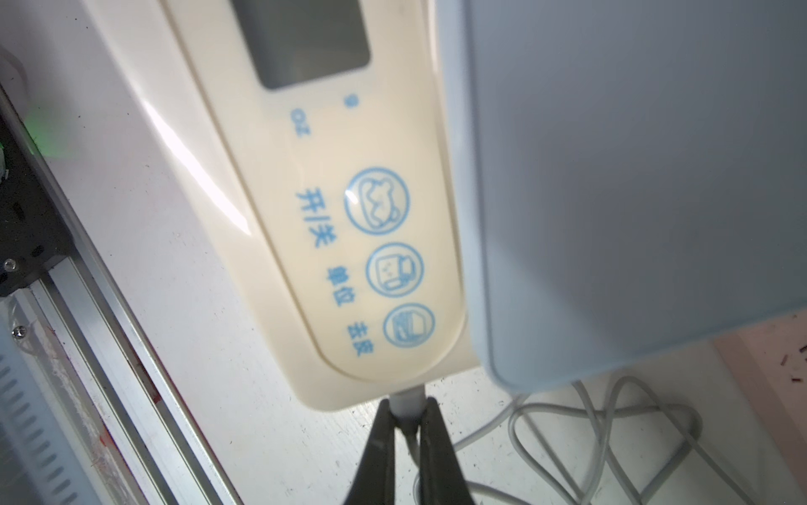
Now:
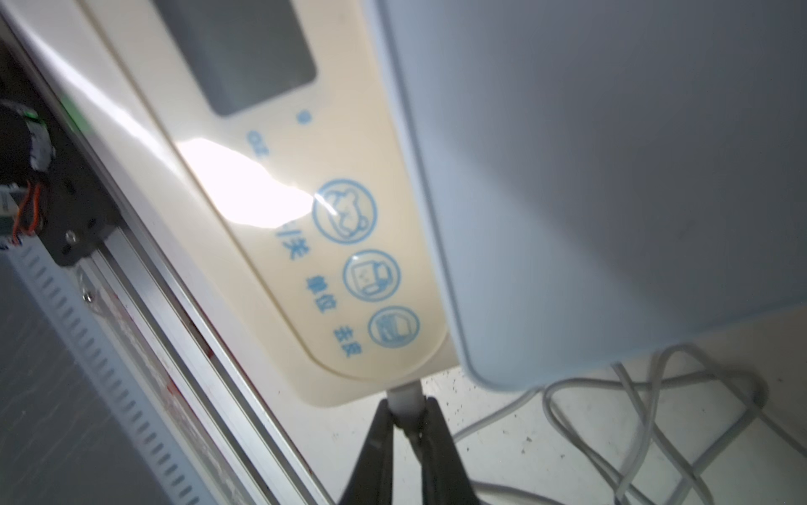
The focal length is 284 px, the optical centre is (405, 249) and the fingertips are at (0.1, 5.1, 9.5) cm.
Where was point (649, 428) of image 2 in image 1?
[603, 451]
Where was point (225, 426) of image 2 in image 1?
[163, 481]
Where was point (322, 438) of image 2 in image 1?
[275, 494]
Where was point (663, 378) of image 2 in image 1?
[615, 408]
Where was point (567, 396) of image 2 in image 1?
[531, 420]
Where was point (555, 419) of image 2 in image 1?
[519, 443]
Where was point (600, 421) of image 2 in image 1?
[561, 446]
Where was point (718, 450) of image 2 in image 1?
[662, 480]
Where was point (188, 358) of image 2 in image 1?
[130, 403]
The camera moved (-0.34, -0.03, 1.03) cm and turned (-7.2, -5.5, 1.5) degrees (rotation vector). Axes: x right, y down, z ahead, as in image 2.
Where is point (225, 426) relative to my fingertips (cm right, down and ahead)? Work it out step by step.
Same point in image 1: (163, 481)
Lens distortion: small
With the camera's turn undone = (163, 481) rotated by (7.2, 5.5, -1.5) degrees = (229, 419)
Disparity in y = 419 − 426 = -7 px, too small to triangulate
Depth ≈ 24.8 cm
Right of the camera ≈ -15.8 cm
Down from the camera ≈ 14.4 cm
Offset = (right, down, depth) − fingertips = (-15.8, 14.4, 24.8) − (0.1, 5.1, 9.5) = (-15.9, 9.3, 15.3) cm
Would the fingertips close on that exact spot? no
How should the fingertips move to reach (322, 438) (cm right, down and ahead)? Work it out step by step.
Same point in image 1: (275, 494)
Lens distortion: small
With the camera's turn undone = (275, 494) rotated by (7.2, 5.5, -1.5) degrees = (322, 433)
Disparity in y = 433 − 438 = -5 px, too small to triangulate
Depth ≈ 23.4 cm
Right of the camera ≈ -6.8 cm
Down from the camera ≈ 14.5 cm
Offset = (right, down, depth) − fingertips = (-6.8, 14.5, 23.4) − (0.1, 5.1, 9.5) = (-6.9, 9.4, 13.9) cm
Would the fingertips close on that exact spot? no
